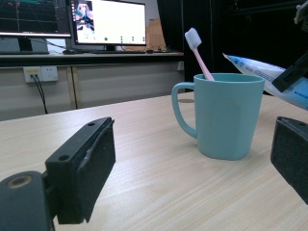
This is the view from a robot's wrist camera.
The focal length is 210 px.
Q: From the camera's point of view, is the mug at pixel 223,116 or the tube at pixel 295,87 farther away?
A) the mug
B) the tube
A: B
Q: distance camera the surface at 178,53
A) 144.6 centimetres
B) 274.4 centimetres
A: A
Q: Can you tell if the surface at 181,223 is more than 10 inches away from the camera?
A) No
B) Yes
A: A
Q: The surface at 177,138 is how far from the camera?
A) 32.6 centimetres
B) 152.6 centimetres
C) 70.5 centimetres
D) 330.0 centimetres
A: A
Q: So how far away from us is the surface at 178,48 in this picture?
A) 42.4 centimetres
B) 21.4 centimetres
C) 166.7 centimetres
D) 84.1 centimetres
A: C
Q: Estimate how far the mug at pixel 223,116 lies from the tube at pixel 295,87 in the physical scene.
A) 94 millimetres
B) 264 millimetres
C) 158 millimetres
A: C
